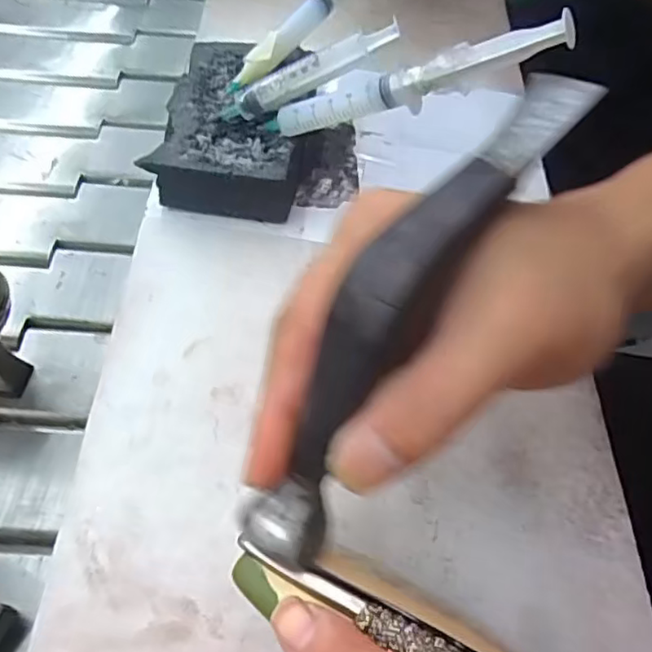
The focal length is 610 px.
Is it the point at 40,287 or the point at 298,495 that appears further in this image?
the point at 40,287

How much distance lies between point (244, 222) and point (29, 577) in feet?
0.701

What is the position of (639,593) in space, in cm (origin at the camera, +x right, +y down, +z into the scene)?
(13.4, 11.4, 25.6)

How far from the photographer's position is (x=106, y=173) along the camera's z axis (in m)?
0.452

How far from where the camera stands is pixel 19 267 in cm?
39.9

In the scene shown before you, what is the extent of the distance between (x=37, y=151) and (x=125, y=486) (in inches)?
11.96

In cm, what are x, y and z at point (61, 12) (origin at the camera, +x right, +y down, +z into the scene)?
(-24.1, -28.6, 56.5)

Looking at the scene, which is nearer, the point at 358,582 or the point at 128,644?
the point at 358,582

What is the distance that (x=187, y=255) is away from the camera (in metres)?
0.345

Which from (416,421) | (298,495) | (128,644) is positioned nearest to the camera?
(416,421)

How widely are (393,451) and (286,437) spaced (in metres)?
0.033

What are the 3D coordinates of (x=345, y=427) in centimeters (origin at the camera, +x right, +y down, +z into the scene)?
(0.6, 2.8, 16.9)

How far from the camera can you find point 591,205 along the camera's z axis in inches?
8.01

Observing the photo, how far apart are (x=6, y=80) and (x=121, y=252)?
0.718ft

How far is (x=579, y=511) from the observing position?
0.901 ft

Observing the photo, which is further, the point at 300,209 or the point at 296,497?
the point at 300,209

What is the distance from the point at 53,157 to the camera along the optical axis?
454 mm

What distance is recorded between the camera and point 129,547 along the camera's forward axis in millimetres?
254

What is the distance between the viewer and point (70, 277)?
395 mm

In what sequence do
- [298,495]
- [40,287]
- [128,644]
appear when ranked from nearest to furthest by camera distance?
[298,495] < [128,644] < [40,287]

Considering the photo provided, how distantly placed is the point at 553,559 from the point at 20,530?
256mm

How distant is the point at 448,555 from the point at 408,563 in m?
0.018

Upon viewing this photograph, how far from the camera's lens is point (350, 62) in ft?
1.083
